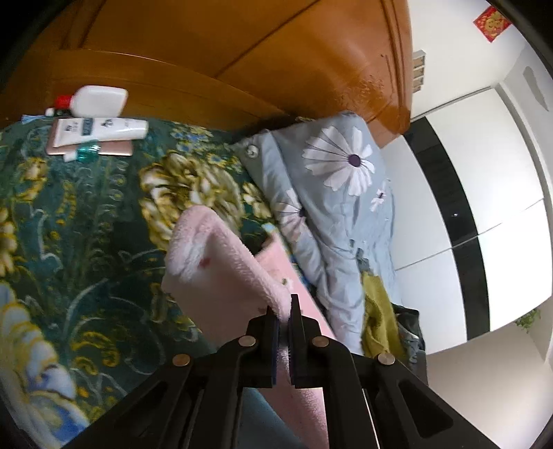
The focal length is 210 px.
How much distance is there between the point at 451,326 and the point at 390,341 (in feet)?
5.01

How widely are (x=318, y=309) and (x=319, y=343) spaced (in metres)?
0.46

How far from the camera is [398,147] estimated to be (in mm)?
1378

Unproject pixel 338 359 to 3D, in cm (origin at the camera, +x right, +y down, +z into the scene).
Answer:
(2.0, 4.0, 6.3)

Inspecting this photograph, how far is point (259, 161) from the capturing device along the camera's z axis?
1.450 feet

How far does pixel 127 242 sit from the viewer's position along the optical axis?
21.5 centimetres

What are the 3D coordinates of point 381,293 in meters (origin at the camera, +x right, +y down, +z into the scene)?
(0.351, 0.176, 0.661)

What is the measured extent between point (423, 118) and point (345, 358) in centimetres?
192.7

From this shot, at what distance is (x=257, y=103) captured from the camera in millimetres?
414

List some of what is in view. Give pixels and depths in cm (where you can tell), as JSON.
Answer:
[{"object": "wooden headboard", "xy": [214, 52]}, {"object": "dark green floral bedspread", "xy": [80, 221]}, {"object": "pink fleece garment", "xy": [221, 273], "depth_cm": 11.2}, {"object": "white bottle", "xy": [99, 101]}]

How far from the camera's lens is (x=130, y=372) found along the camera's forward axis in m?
0.16

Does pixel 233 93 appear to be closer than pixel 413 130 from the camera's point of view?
Yes

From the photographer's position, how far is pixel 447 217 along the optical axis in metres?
1.29

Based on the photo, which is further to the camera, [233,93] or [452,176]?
[452,176]

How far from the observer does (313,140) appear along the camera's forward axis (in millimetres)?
443

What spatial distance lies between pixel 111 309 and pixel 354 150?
0.54 m

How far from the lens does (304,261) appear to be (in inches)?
19.34

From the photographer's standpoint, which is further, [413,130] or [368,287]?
[413,130]
